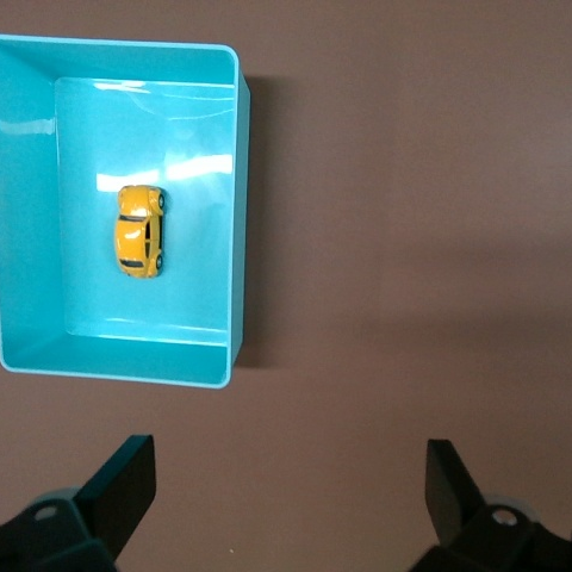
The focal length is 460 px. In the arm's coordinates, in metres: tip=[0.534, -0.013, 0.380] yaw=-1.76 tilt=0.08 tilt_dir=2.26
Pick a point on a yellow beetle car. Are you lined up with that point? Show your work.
Yellow beetle car: at (138, 238)
Spot straight below the gripper: (328, 296)
Offset right in the image ~ -0.205 m
Offset up in the image ~ 0.071 m
Image right, in the arm's axes = (cos(yaw), sin(yaw)) = (cos(-1.76), sin(-1.76)) = (-0.188, -0.982)
Image up, in the arm's axes = (-sin(yaw), cos(yaw)) = (0.982, -0.188)
Move = offset right * image right + offset up * image up = -0.205 * (-0.188, -0.982) + 0.071 * (0.982, -0.188) = (0.108, 0.188) m
New position = tip + move = (0.534, -0.013) + (0.108, 0.188) = (0.642, 0.175) m
Distance to move = sqrt(0.108**2 + 0.188**2) = 0.217 m
Lined up (within 0.02 m)? 0.217 >= 0.02, so no
